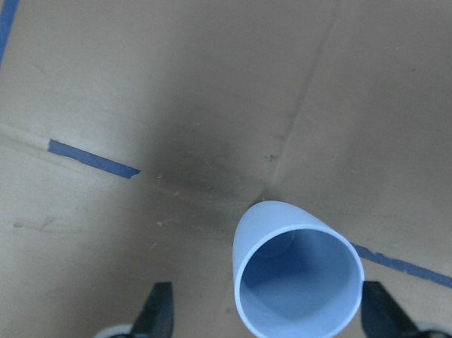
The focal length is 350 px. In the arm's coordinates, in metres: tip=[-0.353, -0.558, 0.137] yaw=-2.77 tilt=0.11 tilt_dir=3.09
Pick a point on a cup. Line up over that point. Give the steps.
Cup: at (299, 274)
Going straight down, the gripper lands at: (254, 243)
Offset right in the image ≈ 0.043 m
Offset up in the image ≈ -0.049 m
Image right, in the arm's axes = (cos(yaw), sin(yaw)) = (cos(-2.77), sin(-2.77)) = (-0.932, -0.363)
Image up, in the arm's axes = (-sin(yaw), cos(yaw)) = (0.363, -0.932)
Move = offset right · image right + offset up · image up = 0.043 · (-0.932, -0.363) + (-0.049) · (0.363, -0.932) = (-0.058, 0.030) m
Target = tip + move = (-0.353, -0.558) + (-0.058, 0.030) = (-0.411, -0.528) m
Distance to move = √((-0.058)² + 0.030²) = 0.065 m
Lined up already (within 0.02 m)? 0.065 ≥ 0.02, so no
